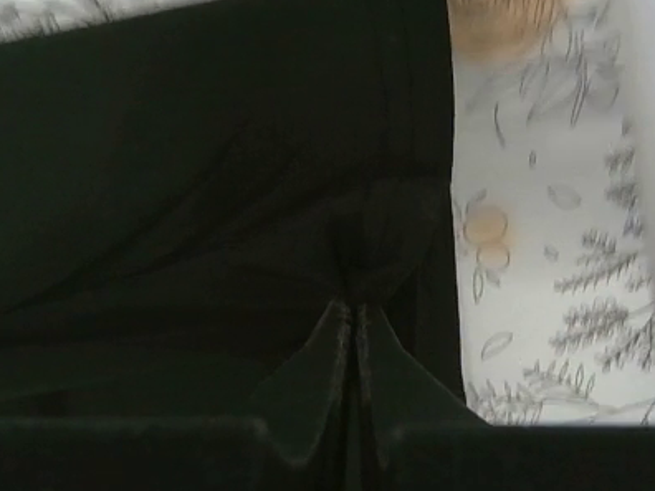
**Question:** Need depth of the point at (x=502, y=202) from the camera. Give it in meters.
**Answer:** 0.186 m

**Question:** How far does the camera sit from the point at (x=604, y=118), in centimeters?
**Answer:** 17.5 cm

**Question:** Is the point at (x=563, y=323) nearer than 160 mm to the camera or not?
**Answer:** no

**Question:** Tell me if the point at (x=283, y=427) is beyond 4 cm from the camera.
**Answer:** yes

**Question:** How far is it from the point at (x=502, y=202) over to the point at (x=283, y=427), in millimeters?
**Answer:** 126 mm

